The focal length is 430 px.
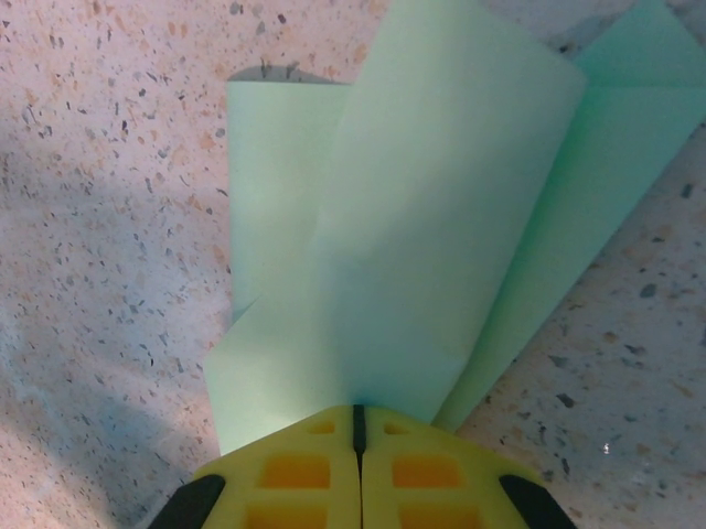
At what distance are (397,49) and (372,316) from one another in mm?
46

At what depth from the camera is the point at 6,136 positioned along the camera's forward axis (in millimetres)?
124

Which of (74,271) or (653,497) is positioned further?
(74,271)

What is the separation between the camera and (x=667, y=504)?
7.0 centimetres

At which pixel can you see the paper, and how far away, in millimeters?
[441, 222], 69 millimeters

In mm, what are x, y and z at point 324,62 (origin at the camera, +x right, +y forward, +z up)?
(-5, 74, 35)

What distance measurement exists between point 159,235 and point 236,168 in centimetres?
3.3

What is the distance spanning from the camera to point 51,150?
11.7 cm

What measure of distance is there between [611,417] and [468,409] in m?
0.02

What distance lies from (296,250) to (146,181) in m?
0.04

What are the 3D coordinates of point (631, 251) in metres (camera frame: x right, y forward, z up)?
(0.040, 0.061, 0.002)

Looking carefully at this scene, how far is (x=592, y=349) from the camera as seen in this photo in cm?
6.8

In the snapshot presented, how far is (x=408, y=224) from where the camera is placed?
0.07 metres

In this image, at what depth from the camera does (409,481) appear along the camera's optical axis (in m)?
0.07

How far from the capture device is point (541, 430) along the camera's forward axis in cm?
7.6

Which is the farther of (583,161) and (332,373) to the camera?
(332,373)

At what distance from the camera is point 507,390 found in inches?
3.03

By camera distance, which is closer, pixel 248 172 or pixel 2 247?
pixel 248 172
